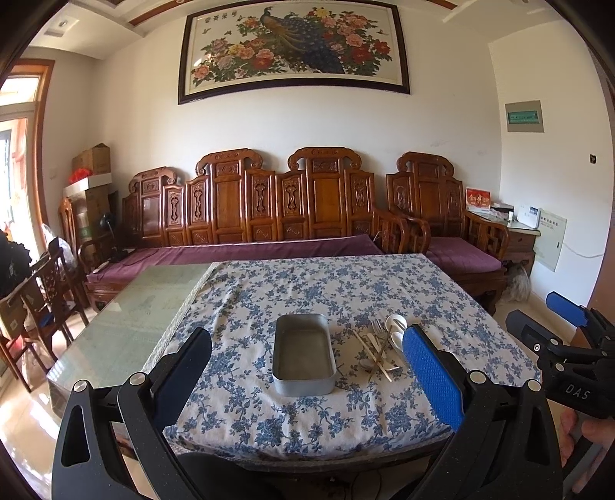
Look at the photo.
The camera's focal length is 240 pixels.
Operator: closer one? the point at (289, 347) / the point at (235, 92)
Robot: The point at (289, 347).
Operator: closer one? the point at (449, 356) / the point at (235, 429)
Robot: The point at (449, 356).
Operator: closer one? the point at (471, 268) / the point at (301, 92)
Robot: The point at (471, 268).
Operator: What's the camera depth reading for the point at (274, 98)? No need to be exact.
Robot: ~143 centimeters.
